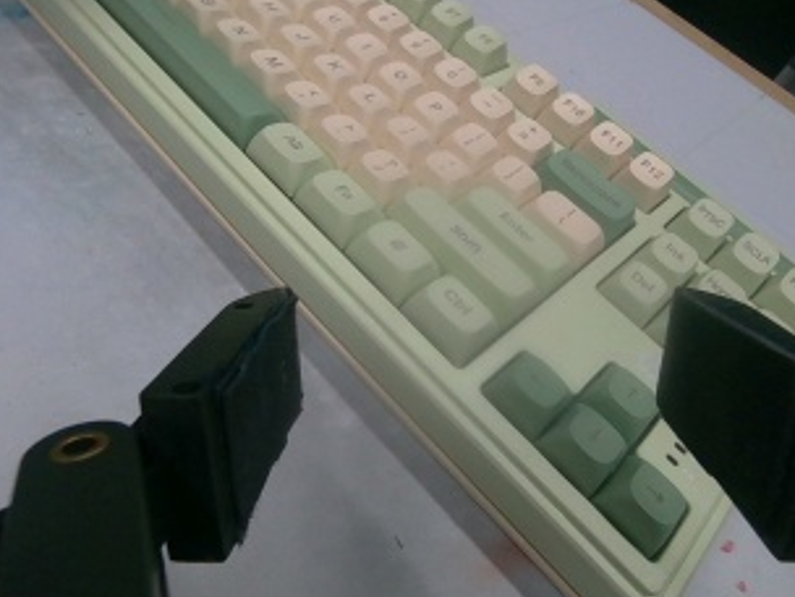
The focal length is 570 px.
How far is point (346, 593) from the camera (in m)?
0.129
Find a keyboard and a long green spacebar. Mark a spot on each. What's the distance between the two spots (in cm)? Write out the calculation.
Keyboard: at (479, 231), depth ≈ 17.6 cm
Long green spacebar: at (223, 92), depth ≈ 17.4 cm
Gap across the image ≈ 9.0 cm
Depth gap = 17.6 − 17.4 = 0.2 cm
Straight-line distance = √(gap across the image² + depth gap²) = √(9.0² + 0.2²) = 9.0 cm
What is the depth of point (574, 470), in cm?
13.8
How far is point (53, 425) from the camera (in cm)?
13.1
